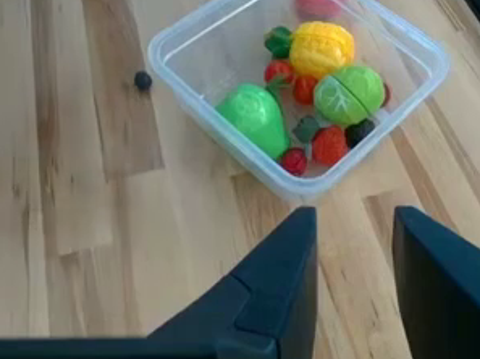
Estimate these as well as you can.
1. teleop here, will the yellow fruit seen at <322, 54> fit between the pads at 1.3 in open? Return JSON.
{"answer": false}
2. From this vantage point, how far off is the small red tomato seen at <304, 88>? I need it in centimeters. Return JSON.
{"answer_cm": 41.8}
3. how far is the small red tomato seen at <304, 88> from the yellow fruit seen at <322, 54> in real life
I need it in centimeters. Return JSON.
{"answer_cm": 3.0}
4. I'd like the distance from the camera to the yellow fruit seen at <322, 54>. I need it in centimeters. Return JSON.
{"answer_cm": 41.2}
